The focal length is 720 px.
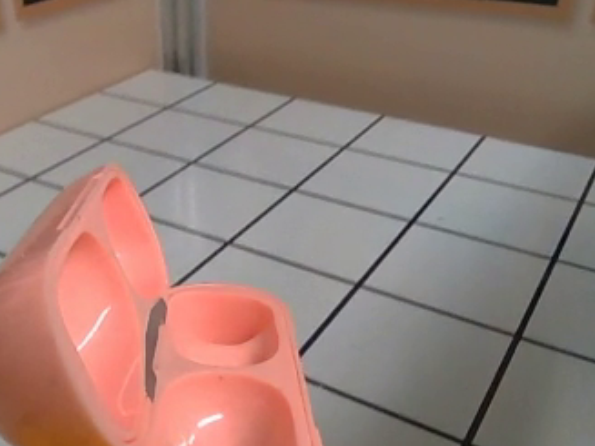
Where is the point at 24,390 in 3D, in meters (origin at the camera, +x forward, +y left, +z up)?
(0.060, 0.024, -0.015)

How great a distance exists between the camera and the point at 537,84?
73.3 cm

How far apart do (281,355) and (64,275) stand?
3.3cm

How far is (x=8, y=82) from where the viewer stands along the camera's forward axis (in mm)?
670

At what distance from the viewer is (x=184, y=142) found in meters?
0.672

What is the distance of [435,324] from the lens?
1.468 ft

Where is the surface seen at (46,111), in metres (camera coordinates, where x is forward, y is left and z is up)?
(0.726, 0.262, 0.116)

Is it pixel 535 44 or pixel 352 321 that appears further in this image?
pixel 535 44

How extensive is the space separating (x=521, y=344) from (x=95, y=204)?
38.4cm

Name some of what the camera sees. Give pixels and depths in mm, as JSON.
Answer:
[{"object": "rounded coral-pink plastic charging case", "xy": [213, 445], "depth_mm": 80}]

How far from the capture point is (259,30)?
2.777 feet

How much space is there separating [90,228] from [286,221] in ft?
1.528

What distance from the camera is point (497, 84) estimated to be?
75.0 cm

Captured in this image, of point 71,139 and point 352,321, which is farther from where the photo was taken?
point 71,139

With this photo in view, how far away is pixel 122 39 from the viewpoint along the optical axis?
2.655 ft

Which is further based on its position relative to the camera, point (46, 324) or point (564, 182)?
point (564, 182)

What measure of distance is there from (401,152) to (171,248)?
258mm

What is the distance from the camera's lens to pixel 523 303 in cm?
47.2
